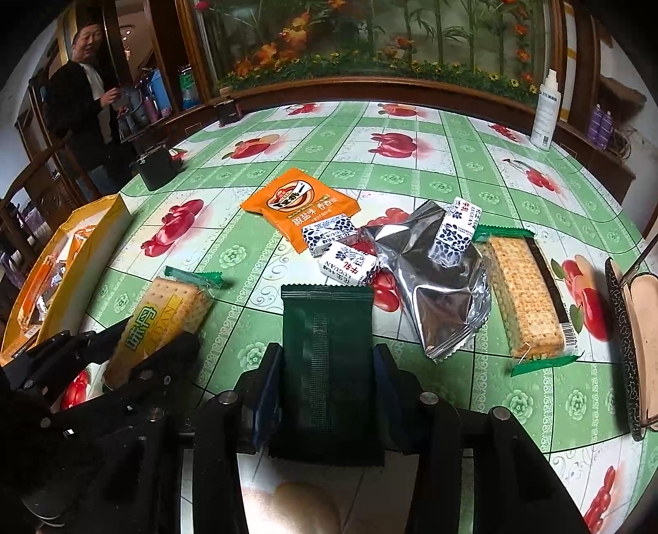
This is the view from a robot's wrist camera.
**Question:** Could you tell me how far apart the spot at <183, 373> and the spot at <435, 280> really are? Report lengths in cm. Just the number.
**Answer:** 14.9

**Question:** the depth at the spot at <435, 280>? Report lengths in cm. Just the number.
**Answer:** 12.9

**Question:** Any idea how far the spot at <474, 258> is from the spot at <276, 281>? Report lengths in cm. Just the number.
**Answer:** 12.8

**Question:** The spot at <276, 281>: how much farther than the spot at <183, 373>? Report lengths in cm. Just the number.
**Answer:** 4.8

